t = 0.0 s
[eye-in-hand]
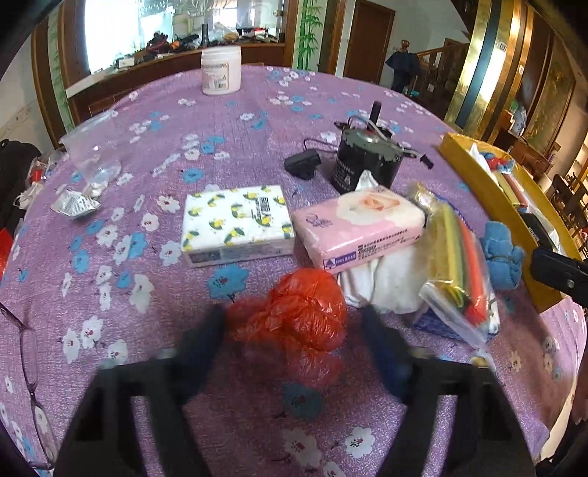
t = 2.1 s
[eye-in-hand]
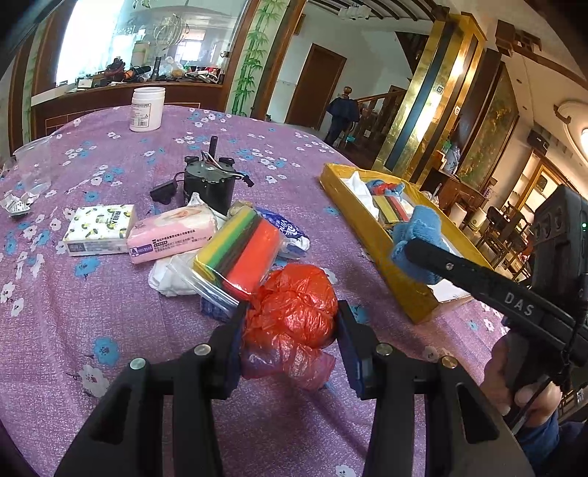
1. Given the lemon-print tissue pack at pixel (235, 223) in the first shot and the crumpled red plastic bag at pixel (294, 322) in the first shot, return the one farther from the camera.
That would be the lemon-print tissue pack.
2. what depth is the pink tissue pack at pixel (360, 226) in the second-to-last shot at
Approximately 126mm.
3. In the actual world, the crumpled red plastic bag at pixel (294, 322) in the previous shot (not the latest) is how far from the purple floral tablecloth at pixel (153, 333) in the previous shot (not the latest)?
Looks like 90mm.
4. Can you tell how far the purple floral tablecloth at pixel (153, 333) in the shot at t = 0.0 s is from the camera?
Its depth is about 113mm.
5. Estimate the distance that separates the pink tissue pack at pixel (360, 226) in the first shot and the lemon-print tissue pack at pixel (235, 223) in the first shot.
Estimated: 77mm.
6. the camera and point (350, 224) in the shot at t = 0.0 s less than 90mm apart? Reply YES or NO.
NO
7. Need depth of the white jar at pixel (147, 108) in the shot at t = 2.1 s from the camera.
365mm.
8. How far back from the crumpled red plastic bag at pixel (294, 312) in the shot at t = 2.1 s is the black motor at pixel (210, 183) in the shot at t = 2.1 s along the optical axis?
105mm behind.
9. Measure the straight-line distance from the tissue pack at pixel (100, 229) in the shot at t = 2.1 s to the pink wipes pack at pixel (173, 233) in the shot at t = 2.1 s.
Around 82mm.
